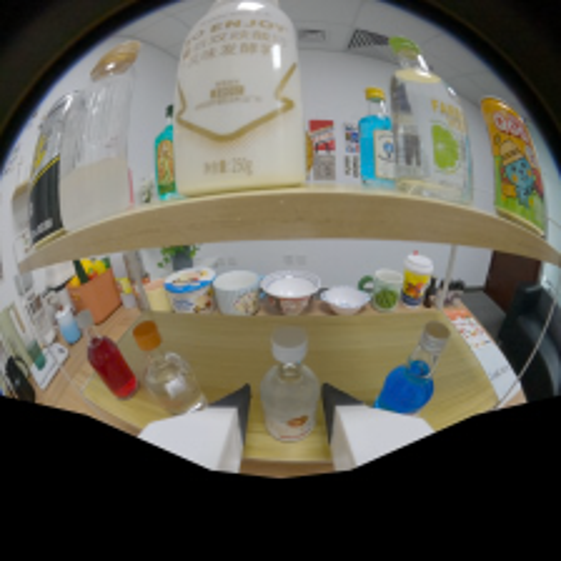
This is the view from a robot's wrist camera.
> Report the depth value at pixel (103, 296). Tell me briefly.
About 20.9 inches.
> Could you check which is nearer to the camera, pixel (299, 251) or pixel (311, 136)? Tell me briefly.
Pixel (311, 136) is nearer.
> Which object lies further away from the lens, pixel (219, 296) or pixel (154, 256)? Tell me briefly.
I think pixel (154, 256).
